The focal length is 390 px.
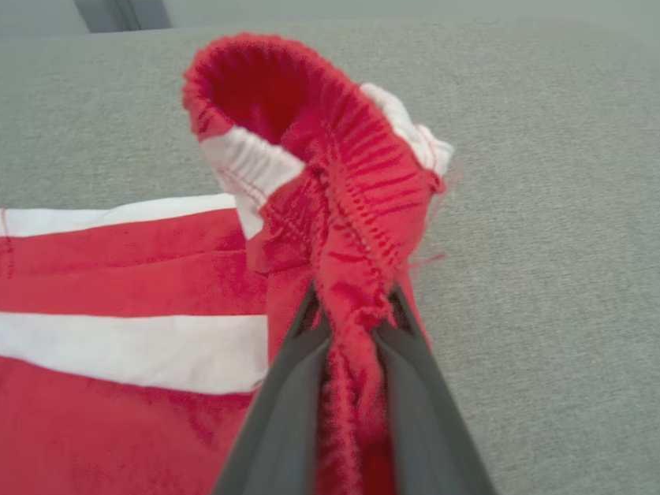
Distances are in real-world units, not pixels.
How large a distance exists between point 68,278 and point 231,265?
7.3 cm

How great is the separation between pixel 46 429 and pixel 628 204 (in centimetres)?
32.3

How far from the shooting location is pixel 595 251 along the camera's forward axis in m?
0.217

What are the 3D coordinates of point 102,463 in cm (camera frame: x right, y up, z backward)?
(-8.9, -8.5, -15.1)

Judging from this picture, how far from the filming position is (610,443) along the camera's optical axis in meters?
0.176

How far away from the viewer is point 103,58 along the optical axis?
258 mm

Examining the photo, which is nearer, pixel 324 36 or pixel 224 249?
pixel 224 249

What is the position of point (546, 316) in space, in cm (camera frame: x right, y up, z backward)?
(11.1, -3.6, -19.7)

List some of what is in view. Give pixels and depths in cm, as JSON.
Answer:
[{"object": "shorts", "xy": [69, 343], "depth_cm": 16.3}]

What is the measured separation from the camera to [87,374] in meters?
0.160

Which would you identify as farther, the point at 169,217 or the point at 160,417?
the point at 169,217

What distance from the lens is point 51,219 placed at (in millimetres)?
190

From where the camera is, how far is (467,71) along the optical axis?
0.273 metres

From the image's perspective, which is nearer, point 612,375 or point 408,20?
point 612,375

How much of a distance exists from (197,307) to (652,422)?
0.224 m

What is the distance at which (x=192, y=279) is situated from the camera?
0.179 metres

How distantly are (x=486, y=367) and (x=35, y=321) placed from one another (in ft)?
0.668

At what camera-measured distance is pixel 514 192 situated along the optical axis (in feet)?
0.748
